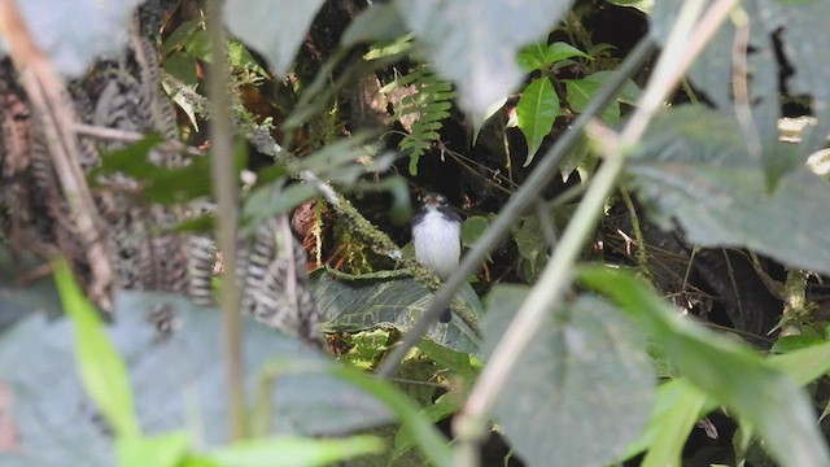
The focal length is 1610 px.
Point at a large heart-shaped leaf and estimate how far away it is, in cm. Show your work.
Location: (391, 308)
Edge pixels: (314, 293), (477, 317)
Size in pixels = √((477 - 314)² + (317 - 293)²) = 165 px
Actual size ≈ 15.2 cm
Distance = focal length × actual size / size in pixels = 1610 × 15.2 / 165 = 148.3 cm
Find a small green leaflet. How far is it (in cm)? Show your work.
Location: (537, 113)
Edge pixels: (525, 166), (544, 78)
Size in pixels = √((544 - 525)² + (166 - 78)²) = 90 px
Actual size ≈ 7.9 cm
Distance = focal length × actual size / size in pixels = 1610 × 7.9 / 90 = 141.3 cm
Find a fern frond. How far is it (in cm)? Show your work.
Location: (419, 109)
Edge pixels: (415, 174), (422, 64)
Size in pixels = √((422 - 415)² + (174 - 64)²) = 110 px
Actual size ≈ 10.5 cm
Distance = focal length × actual size / size in pixels = 1610 × 10.5 / 110 = 153.7 cm
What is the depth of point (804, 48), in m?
0.762
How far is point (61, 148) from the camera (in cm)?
79.7
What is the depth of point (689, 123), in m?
0.771
